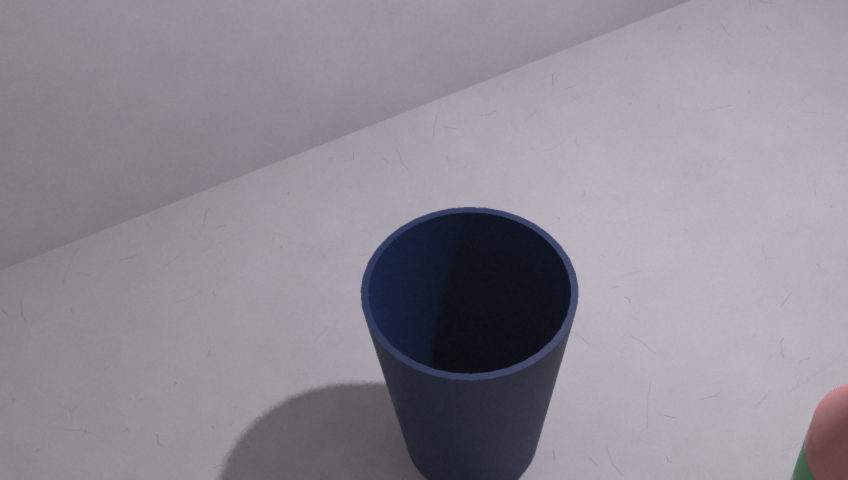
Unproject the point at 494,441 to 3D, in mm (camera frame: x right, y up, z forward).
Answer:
(30, -85, 561)

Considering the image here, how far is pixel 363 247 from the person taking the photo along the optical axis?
703 mm

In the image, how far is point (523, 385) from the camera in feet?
1.727

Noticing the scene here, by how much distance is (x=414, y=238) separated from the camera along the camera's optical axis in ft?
1.857

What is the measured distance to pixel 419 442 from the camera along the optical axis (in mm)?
579

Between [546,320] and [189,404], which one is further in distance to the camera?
[189,404]

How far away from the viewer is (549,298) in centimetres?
56.9

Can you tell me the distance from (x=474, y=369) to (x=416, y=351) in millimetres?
39

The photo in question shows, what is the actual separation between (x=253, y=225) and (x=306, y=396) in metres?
0.115

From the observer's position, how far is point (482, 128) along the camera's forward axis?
0.755 m

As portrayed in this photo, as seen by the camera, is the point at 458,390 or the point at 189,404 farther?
the point at 189,404

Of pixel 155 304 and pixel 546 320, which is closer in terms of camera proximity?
pixel 546 320

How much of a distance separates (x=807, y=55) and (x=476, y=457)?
0.356 m

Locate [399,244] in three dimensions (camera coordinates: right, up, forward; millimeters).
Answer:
(-10, -2, 562)

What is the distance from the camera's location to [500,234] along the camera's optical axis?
57.1 centimetres

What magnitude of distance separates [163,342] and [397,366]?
0.187 meters

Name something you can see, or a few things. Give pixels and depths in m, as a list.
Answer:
- cup (470, 323): 0.613 m

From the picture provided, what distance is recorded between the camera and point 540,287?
0.573 m
